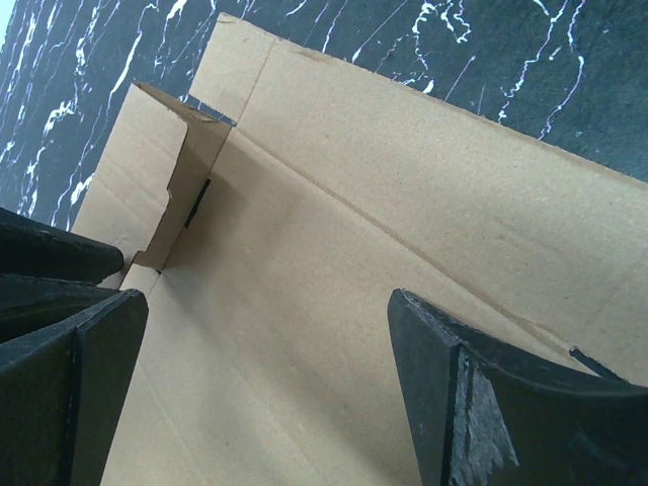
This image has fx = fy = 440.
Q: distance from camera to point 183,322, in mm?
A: 222mm
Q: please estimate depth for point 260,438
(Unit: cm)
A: 18.2cm
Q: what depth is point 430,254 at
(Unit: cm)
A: 15.3cm
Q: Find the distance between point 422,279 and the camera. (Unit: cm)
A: 15.3cm
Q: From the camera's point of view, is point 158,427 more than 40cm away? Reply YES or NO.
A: NO
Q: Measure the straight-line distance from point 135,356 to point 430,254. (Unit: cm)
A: 10.3cm
